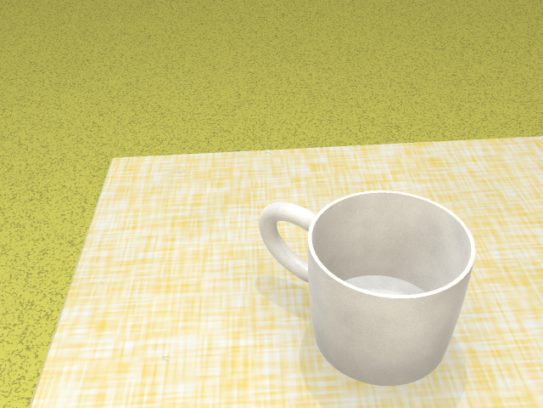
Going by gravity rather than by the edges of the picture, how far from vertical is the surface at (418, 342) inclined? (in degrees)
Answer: 3°
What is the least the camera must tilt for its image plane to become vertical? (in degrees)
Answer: 37°
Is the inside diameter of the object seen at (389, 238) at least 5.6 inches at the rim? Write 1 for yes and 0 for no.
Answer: 0
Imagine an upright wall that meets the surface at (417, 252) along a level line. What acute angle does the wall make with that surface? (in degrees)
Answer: 3°
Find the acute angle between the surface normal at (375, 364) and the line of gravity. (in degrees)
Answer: 85°
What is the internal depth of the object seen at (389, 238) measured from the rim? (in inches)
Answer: 2.2 inches
